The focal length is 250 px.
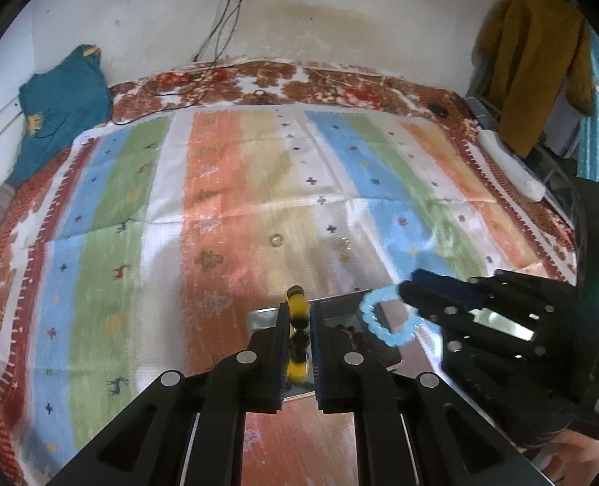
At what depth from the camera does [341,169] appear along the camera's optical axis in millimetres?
486

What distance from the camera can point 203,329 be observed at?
0.853 feet

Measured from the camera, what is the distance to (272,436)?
198 millimetres

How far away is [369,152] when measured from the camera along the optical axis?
1.828 feet

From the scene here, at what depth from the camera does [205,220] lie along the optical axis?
36.4 cm

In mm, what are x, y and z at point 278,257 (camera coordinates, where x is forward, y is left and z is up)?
(346, 29, -21)

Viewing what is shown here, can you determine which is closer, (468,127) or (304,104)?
(304,104)

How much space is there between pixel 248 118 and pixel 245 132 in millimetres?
81

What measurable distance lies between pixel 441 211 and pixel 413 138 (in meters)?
0.34

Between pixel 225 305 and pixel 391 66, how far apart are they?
1167 mm

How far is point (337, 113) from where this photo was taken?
68.2cm

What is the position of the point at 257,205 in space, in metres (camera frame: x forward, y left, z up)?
(0.395, 0.068, 0.062)

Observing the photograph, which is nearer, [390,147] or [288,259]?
[288,259]

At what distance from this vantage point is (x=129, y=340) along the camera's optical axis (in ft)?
0.75

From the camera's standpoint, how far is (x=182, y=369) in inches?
8.85

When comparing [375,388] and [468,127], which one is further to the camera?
[468,127]

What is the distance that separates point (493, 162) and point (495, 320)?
758 millimetres
